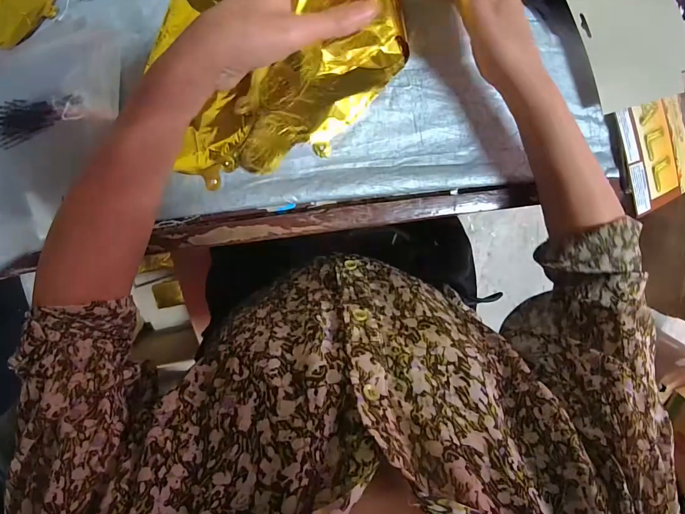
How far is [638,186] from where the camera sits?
1.139ft

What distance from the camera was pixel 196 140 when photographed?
1.055ft

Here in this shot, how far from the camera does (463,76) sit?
1.079 ft

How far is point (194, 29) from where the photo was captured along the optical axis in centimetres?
19.5

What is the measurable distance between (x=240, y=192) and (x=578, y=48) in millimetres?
398

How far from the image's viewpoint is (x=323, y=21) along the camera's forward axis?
0.214 meters

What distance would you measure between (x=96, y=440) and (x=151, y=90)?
8.31 inches

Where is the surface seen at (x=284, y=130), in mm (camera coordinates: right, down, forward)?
(-49, -108, 315)

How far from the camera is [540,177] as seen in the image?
297 mm

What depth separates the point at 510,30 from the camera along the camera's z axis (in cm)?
22.2

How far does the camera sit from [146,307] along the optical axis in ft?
3.259

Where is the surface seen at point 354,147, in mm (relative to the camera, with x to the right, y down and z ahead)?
(11, -99, 338)

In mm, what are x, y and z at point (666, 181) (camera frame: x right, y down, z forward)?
(416, -89, 352)

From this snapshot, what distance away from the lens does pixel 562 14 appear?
1.018ft

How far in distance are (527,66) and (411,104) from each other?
0.127 meters

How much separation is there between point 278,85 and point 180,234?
0.162 meters
